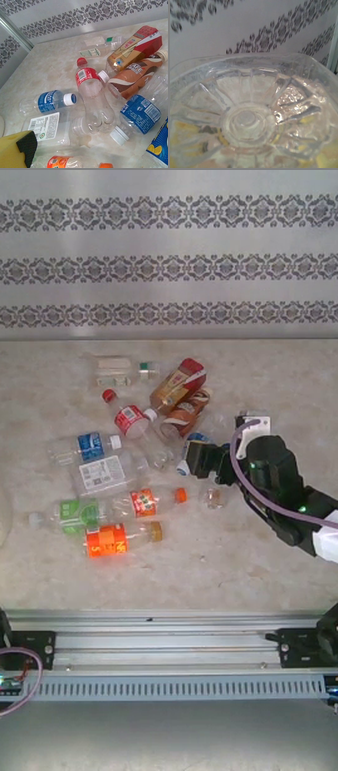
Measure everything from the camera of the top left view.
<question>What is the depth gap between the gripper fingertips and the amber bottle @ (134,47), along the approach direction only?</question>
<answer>Approx. 26.7 centimeters</answer>
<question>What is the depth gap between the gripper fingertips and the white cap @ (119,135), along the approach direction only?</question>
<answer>Approx. 10.6 centimeters</answer>
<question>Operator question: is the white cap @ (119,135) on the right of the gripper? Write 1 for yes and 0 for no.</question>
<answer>1</answer>
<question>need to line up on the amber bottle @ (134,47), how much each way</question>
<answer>7.6 centimeters to the right / 1.2 centimeters up</answer>
